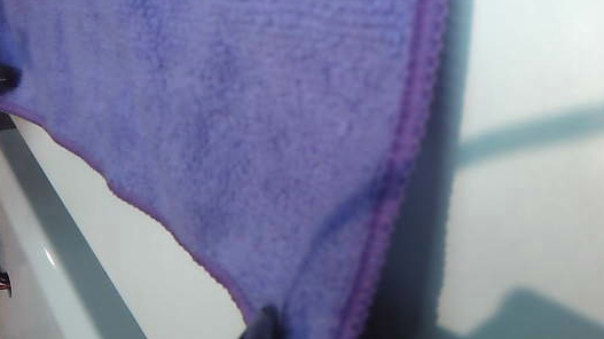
hmm, the cloth at pixel column 221, row 37... left of my hand or right?

left

How much more must the gripper move forward for its fingers to be level with the cloth at pixel column 221, row 37?

4.6 cm

I want to point straight at the cloth at pixel column 221, row 37. In my camera view, up or down?

up

